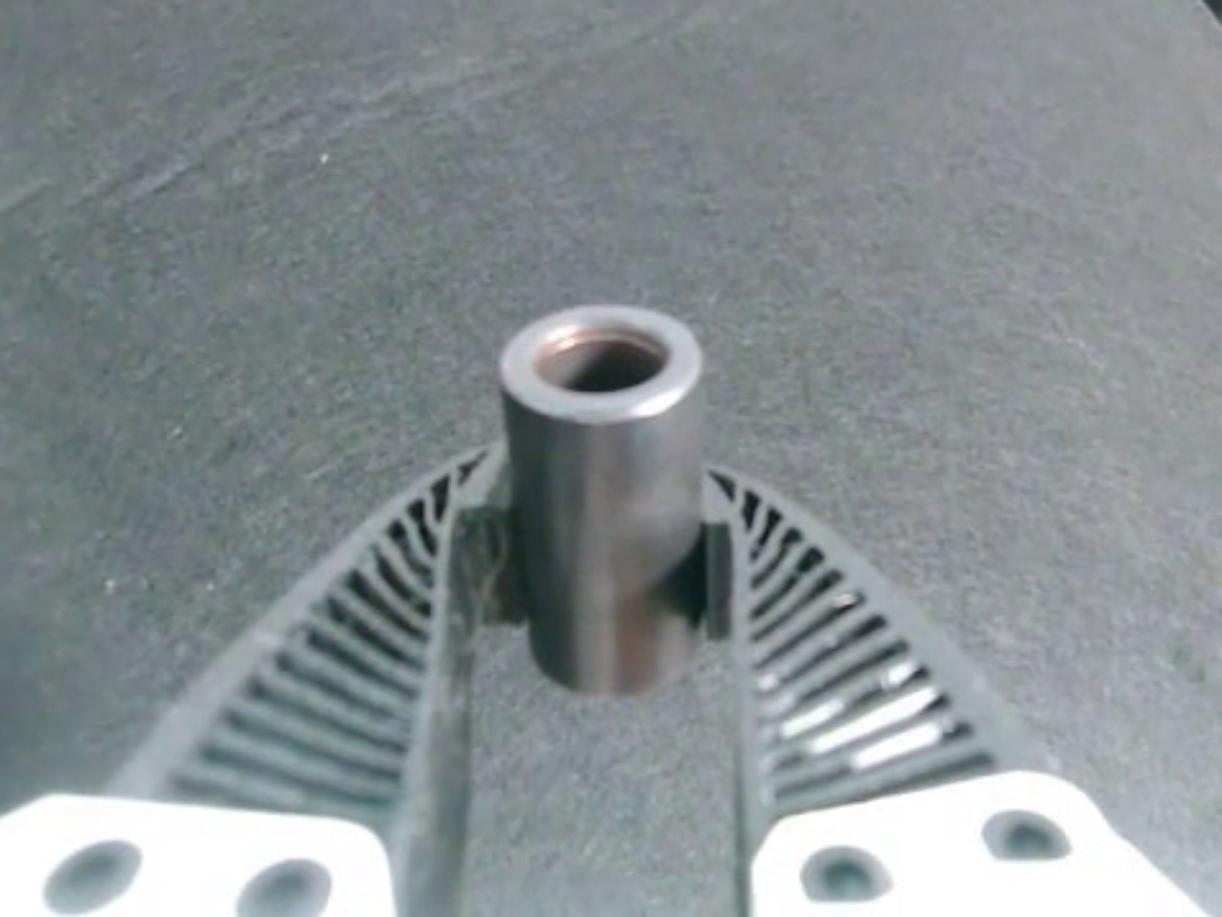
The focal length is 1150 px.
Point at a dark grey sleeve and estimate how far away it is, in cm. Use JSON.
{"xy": [600, 485], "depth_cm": 11.6}
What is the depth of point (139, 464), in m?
0.217
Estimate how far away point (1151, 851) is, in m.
0.246
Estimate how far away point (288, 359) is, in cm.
23.8
